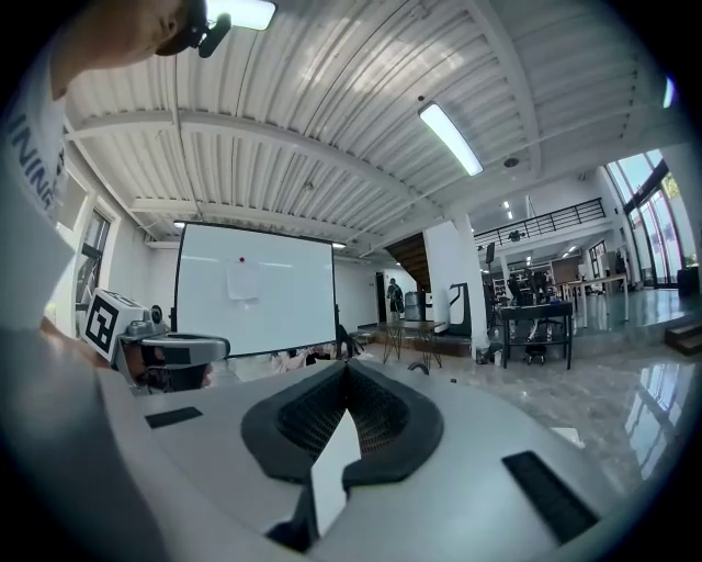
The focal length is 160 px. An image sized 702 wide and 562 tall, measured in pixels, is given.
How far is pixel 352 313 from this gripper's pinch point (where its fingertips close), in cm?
501.3

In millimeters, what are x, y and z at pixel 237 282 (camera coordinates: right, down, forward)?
(-757, 43, 1013)

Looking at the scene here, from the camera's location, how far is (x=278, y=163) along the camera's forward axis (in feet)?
5.888

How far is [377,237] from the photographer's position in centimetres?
437.0

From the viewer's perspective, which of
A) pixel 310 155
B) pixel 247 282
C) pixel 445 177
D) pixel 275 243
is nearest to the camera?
pixel 247 282

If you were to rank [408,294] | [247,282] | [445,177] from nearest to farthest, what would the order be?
1. [247,282]
2. [445,177]
3. [408,294]

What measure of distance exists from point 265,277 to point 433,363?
9.533ft

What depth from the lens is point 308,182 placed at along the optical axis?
224.8cm

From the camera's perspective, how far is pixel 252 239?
112.8 cm

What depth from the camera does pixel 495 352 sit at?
190.0cm

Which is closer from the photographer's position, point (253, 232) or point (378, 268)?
point (253, 232)

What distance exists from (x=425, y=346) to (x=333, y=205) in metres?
3.368

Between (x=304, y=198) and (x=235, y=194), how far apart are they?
114.7cm

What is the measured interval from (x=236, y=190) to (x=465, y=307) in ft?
14.993

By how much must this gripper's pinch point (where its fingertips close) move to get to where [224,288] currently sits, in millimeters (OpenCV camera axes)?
(-817, 25, 848)

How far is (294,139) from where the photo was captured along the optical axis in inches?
55.19

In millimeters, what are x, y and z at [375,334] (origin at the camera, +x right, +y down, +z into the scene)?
(742, 1579, 4359)

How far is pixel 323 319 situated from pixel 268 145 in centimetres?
200.0

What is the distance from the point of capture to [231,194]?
7.201 feet

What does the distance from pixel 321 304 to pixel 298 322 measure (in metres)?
0.252

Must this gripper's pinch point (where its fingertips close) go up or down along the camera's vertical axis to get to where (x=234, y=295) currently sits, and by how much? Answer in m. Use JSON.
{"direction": "down", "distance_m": 0.078}

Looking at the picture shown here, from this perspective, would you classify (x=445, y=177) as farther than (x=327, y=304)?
Yes

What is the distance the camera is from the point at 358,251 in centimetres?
499.8

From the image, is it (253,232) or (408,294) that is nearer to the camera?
(253,232)

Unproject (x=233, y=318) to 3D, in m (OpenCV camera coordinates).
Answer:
(-0.764, 0.282, 0.956)

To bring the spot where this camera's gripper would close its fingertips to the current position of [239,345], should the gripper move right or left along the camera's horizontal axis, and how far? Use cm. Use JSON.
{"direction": "left", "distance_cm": 71.9}

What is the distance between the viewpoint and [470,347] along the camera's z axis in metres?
2.420
